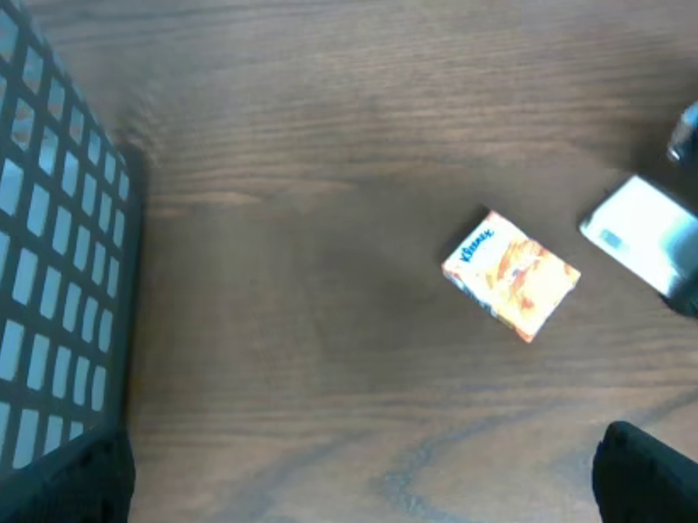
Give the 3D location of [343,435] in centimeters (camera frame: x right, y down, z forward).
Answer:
(-0.3, 11.4, 36.3)

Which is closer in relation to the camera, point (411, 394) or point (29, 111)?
point (29, 111)

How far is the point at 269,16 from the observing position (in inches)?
20.40

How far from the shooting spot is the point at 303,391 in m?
0.377

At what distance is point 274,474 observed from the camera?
1.181 ft

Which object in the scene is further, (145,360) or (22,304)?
(145,360)

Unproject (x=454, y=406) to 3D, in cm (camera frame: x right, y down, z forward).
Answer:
(6.9, 9.5, 35.9)

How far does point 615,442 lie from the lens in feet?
0.288

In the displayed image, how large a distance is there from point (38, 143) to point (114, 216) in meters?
0.096

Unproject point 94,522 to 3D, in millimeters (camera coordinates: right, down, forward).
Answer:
(-39, 40, 85)

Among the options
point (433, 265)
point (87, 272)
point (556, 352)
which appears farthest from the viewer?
point (433, 265)

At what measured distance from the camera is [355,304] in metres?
0.395

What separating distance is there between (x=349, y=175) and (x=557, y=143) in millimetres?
164

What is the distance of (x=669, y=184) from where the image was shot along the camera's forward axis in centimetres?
39.5

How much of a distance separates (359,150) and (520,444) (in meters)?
0.249

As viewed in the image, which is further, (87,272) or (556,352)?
(556,352)

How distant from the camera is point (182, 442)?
37.7 centimetres

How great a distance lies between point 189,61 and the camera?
0.511 meters

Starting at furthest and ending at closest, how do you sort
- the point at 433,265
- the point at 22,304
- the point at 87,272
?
the point at 433,265, the point at 87,272, the point at 22,304

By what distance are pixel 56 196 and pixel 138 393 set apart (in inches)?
6.21

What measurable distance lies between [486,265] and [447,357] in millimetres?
67

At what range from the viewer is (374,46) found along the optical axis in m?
0.485

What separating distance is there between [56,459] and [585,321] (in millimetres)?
352
